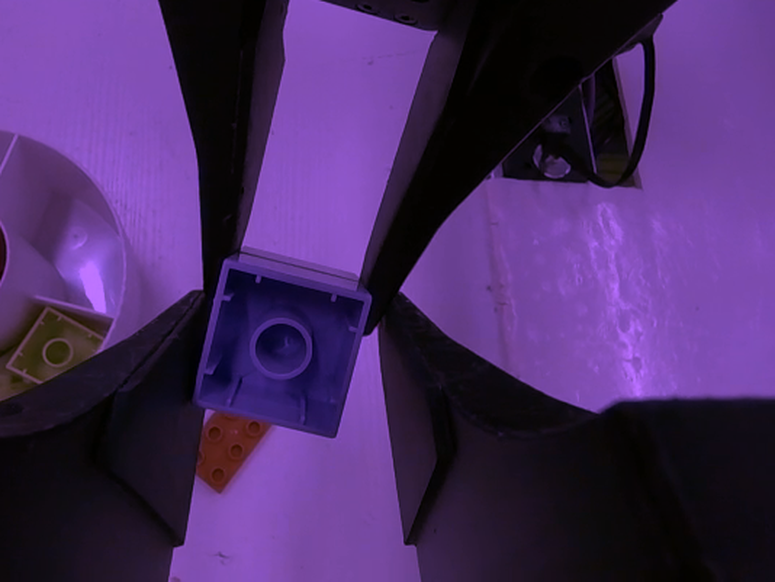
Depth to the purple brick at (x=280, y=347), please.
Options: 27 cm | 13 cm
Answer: 13 cm
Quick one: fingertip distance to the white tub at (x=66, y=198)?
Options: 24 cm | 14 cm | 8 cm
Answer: 24 cm
